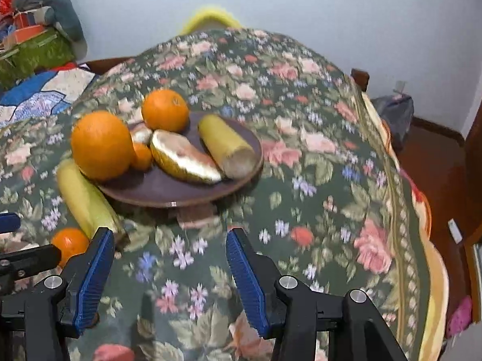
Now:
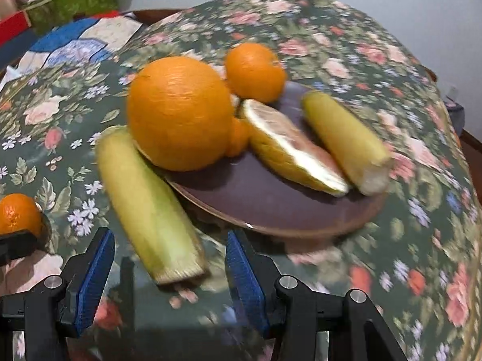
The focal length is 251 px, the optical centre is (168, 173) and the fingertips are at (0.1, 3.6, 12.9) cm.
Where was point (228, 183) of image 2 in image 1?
[139, 185]
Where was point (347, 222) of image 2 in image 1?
[214, 196]
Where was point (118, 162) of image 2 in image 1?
[69, 181]
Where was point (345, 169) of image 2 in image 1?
[218, 165]
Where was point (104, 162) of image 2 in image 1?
[61, 183]
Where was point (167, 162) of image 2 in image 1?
[95, 176]
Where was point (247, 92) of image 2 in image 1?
[158, 126]
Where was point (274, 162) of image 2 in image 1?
[168, 168]
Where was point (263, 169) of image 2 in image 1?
[163, 174]
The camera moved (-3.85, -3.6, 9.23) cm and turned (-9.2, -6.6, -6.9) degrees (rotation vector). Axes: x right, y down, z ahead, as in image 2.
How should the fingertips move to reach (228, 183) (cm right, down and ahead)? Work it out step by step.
Same point in image 1: (139, 185)
Lens distortion: small
Without the rotation = (139, 185) rotated by (9.2, 6.6, 6.9) degrees = (169, 143)
Shift in x = 169 - 228 = -59 px
Pixels from centre = 169 - 168 = 1 px
Depth = (focal length * move right - pixels from centre * move ahead) / shift = (251 * (-3.85) - 1 * 9.23) / (-59) = (-966.35 - 9.23) / (-59) = -975.58 / (-59) = 16.5 cm
Right of the camera = (x - centre x) * depth / focal length = (228 - 168) * 16.5 / 251 = 3.9 cm
Down from the camera = (y - centre y) * depth / focal length = (183 - 173) * 16.5 / 251 = 0.7 cm
Offset = (right, down, depth) - fingertips = (3.9, 0.7, 16.5) - (0.1, 3.6, 12.9) = (3.8, -2.9, 3.6) cm
Is that point where the fingertips would close? no
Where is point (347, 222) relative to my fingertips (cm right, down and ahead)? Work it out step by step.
Same point in image 1: (214, 196)
Lens distortion: too large to triangulate
Estimated depth: about 11.3 cm
Right of the camera: about 10.2 cm
Down from the camera: about 2.7 cm
Offset = (right, down, depth) - fingertips = (10.2, 2.7, 11.3) - (0.1, 3.6, 12.9) = (10.1, -0.9, -1.6) cm
Is that point where the fingertips would close? no
